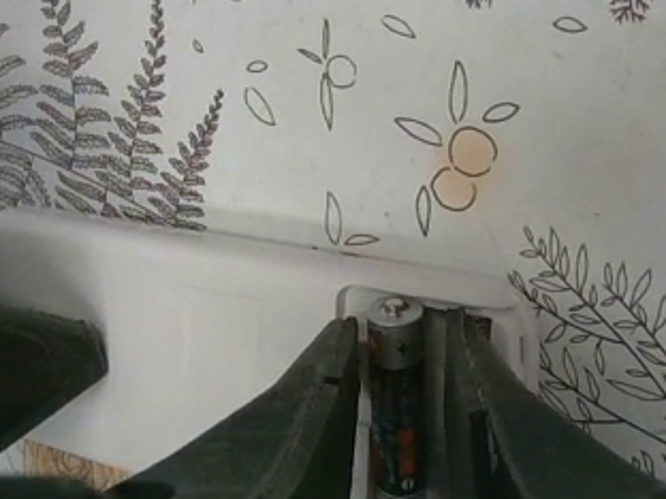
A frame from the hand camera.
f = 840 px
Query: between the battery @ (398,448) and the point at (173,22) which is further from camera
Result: Of the battery @ (398,448) and the point at (173,22), the more distant from the viewpoint is the point at (173,22).
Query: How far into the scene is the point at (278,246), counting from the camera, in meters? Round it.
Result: From where the picture was taken, the point at (278,246) is about 0.17 m away.
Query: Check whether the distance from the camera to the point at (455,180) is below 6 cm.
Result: Nope
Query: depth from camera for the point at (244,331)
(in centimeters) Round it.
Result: The point at (244,331) sits 16 cm from the camera.
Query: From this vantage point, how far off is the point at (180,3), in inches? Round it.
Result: Relative to the camera, the point at (180,3) sits at a depth of 7 in.
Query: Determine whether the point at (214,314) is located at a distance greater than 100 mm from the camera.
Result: Yep
